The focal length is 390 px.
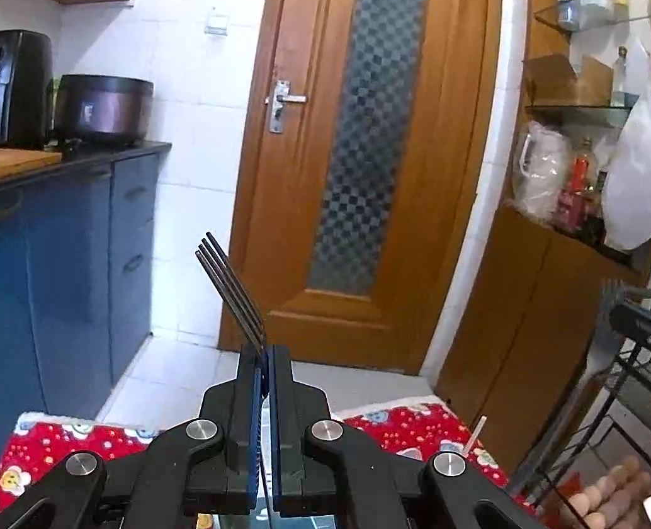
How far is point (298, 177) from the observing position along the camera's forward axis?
50.97 inches

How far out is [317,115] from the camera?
48.50 inches

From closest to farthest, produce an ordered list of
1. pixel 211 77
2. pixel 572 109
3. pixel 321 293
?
pixel 572 109
pixel 211 77
pixel 321 293

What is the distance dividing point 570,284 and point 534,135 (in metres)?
0.503

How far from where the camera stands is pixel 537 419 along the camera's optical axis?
0.919 m

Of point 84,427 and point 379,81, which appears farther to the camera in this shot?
point 379,81

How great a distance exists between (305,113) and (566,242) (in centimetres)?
90.4

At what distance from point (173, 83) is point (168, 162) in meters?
0.278

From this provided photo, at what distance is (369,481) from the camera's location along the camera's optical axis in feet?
0.212

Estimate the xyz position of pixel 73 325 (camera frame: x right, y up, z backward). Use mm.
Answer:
(-581, -151, -764)

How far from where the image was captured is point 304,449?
0.255 ft

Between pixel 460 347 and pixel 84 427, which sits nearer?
pixel 84 427

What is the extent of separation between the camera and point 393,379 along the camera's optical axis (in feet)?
5.253

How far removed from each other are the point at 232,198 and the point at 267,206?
130mm

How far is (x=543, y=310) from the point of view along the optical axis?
98.9cm

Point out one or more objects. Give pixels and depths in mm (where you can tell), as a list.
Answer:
- red patterned cloth (44,455): 292 mm
- wire rack (622,463)
- metal fork (232,290)

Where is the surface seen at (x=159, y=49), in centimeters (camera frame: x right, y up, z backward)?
(-54.3, 73.6, -108.8)

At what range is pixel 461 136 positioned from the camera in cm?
129.0
